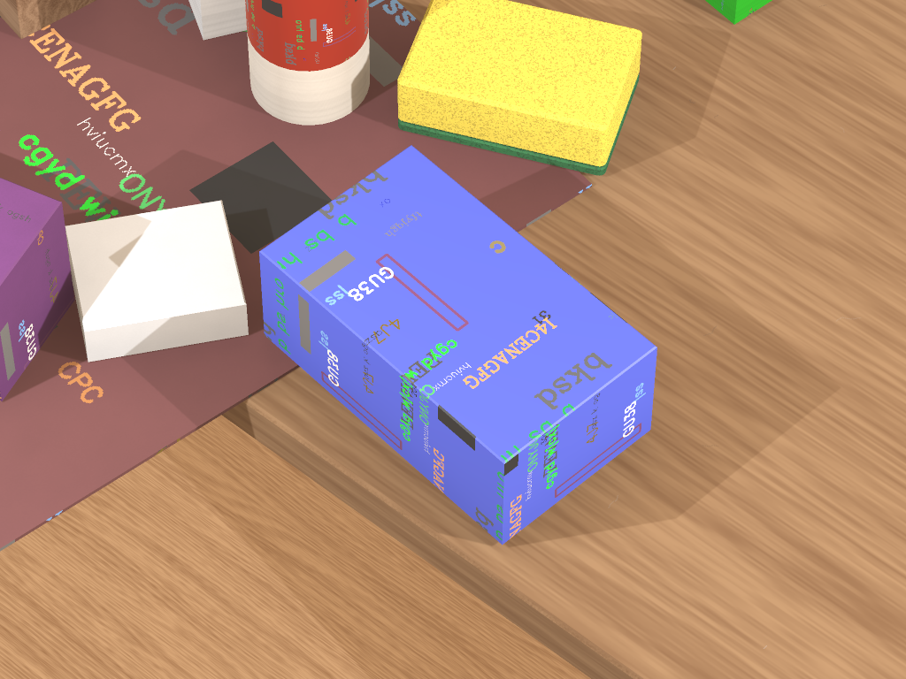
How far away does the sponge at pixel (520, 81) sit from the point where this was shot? 1.73 m
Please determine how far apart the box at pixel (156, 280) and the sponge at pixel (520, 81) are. 0.21 m
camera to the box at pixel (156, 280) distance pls 1.67 m
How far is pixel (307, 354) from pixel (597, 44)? 0.23 m
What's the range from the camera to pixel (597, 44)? 1.75 m
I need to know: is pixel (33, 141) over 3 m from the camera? no
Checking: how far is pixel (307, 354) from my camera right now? 1.65 m
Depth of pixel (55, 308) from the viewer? 1.67 m
